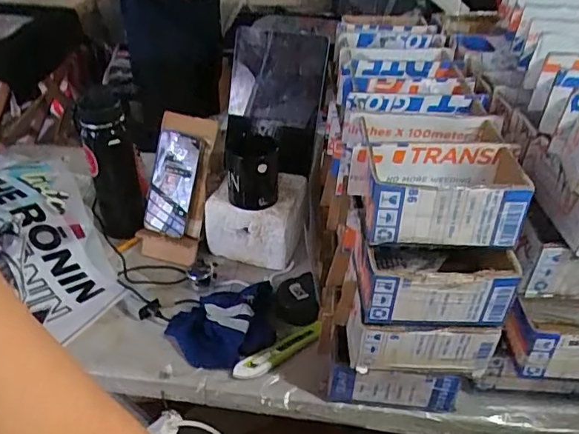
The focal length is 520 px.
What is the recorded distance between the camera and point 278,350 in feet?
2.429

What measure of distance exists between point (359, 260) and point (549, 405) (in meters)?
0.335

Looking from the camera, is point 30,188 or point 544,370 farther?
point 30,188

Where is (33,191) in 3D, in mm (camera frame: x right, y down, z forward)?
(-437, -44, 871)

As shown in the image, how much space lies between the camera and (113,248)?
92.5cm

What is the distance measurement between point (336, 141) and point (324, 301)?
0.810 ft

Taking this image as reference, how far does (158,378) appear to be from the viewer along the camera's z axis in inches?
27.84

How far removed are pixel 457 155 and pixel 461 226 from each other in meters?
0.102

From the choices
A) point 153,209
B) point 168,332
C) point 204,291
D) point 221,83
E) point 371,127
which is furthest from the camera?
point 221,83

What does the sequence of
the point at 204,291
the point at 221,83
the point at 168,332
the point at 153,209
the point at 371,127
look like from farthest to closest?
1. the point at 221,83
2. the point at 153,209
3. the point at 204,291
4. the point at 168,332
5. the point at 371,127

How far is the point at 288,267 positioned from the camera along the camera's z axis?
2.980 feet

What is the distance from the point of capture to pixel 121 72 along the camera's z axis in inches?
84.15

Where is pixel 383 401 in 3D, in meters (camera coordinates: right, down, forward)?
(0.119, 0.235, 0.676)

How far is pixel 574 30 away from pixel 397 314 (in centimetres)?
43.2

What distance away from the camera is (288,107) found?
38.65 inches

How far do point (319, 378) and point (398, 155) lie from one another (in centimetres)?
32.3

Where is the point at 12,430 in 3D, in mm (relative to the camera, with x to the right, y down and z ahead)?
(-129, 100, 236)

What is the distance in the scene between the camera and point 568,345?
0.602 meters

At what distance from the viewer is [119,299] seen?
0.803 m

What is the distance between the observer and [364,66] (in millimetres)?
799

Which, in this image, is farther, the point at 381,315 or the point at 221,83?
the point at 221,83

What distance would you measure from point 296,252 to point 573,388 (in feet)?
1.462

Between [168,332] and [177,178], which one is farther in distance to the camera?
[177,178]
